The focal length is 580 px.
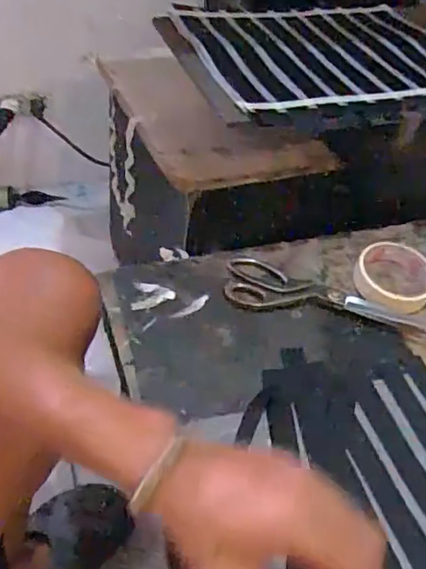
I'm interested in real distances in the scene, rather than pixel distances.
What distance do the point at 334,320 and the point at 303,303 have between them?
0.038 meters

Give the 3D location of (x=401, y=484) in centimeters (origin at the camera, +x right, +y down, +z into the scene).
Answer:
(16.6, 17.7, 52.1)

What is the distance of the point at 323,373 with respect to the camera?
0.580 metres

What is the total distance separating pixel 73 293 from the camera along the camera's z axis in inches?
22.75

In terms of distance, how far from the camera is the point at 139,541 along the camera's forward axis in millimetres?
770

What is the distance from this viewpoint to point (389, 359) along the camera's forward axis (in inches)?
23.81

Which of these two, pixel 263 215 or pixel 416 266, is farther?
pixel 263 215

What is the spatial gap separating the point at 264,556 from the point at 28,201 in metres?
1.098

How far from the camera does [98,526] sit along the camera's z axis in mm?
784

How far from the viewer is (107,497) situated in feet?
2.629

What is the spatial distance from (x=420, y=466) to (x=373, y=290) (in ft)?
0.649

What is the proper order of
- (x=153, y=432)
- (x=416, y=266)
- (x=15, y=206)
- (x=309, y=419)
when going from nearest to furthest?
(x=153, y=432)
(x=309, y=419)
(x=416, y=266)
(x=15, y=206)

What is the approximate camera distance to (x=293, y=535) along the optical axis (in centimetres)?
31.0

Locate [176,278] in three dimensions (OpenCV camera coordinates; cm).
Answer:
(-4.1, -0.7, 63.7)

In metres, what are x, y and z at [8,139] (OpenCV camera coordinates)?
(-0.439, -0.310, 1.217)

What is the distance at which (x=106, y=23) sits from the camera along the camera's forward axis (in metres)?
1.137

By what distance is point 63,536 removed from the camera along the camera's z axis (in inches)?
30.49

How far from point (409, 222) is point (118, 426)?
0.537 m

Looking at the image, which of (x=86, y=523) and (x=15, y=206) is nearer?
(x=86, y=523)

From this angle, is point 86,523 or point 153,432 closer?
point 153,432

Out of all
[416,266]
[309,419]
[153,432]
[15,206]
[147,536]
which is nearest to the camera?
[153,432]

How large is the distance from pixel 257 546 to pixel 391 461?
26.5 cm

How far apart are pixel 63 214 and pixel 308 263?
29.41 inches
